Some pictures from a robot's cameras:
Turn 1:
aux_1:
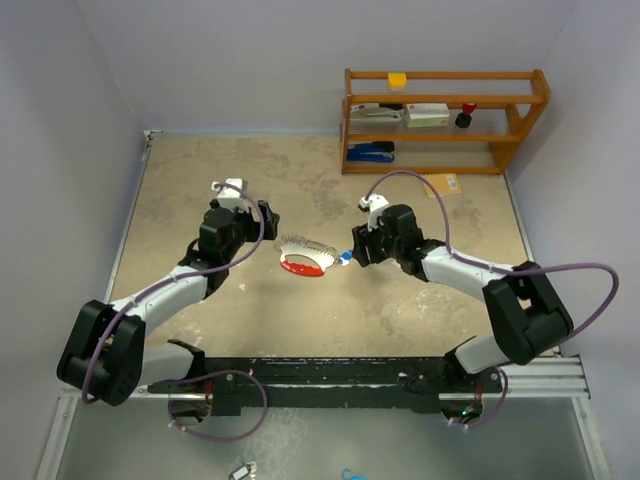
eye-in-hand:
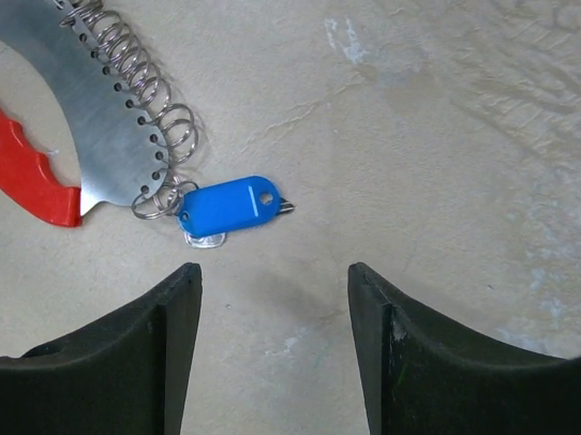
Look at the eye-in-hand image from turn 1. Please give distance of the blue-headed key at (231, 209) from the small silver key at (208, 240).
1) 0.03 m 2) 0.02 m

2

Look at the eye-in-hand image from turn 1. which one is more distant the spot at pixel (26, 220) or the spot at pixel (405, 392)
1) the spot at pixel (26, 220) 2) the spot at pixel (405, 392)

1

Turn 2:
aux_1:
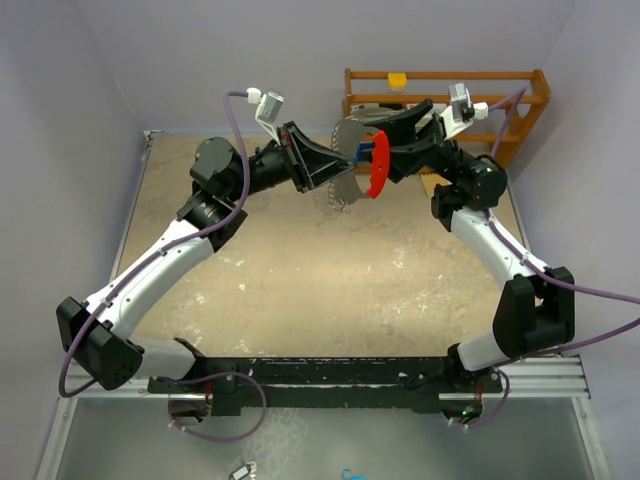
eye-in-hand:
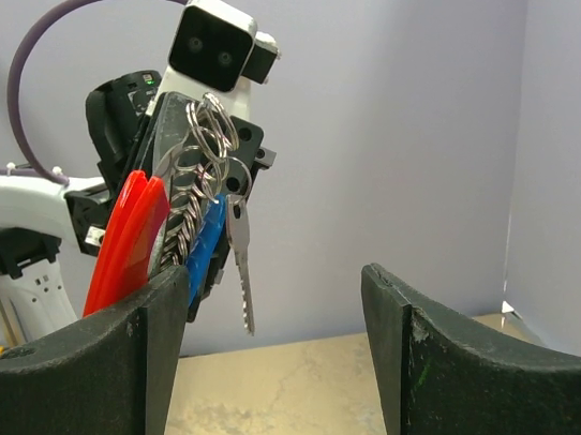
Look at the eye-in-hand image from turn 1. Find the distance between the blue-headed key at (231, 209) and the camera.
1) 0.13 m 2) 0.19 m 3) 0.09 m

2

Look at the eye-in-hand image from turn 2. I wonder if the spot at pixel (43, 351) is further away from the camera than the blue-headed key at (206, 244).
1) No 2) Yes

1

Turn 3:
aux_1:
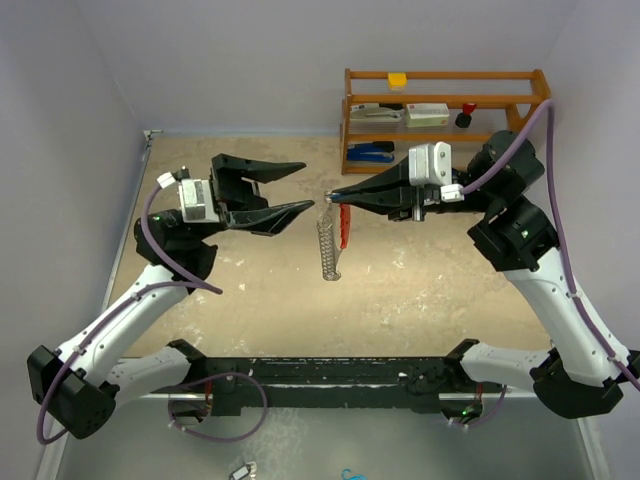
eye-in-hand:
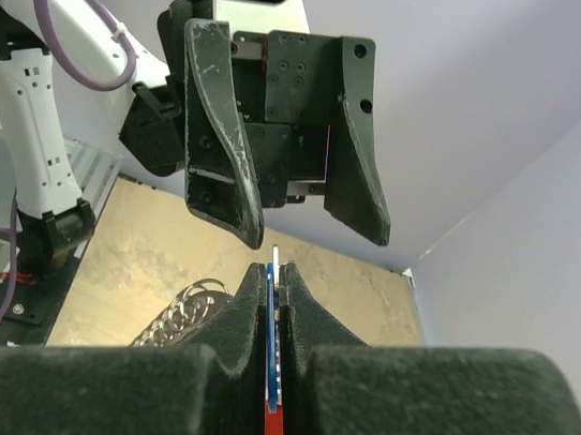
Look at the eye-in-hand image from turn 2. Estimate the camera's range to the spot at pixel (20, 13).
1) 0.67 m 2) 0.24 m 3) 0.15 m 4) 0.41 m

1

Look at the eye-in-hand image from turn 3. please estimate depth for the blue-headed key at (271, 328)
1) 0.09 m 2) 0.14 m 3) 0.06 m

1

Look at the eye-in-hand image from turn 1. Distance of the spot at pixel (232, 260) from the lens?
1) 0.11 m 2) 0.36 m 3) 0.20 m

3

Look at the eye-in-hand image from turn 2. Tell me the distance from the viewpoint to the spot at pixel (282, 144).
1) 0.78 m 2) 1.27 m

1

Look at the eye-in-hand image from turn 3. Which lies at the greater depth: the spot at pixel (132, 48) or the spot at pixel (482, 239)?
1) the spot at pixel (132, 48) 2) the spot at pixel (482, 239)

2

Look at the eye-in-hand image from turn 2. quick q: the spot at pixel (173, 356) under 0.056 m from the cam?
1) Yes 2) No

2

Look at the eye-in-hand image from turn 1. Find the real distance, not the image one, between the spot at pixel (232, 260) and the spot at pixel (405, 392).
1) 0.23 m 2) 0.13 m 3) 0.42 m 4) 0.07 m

2

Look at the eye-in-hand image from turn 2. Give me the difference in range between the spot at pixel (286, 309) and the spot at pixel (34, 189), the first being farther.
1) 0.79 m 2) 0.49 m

2

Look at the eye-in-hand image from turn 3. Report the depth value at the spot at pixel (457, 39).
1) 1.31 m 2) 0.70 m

2

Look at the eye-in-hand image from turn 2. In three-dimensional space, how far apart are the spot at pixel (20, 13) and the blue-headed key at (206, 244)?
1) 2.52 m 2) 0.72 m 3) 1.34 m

2

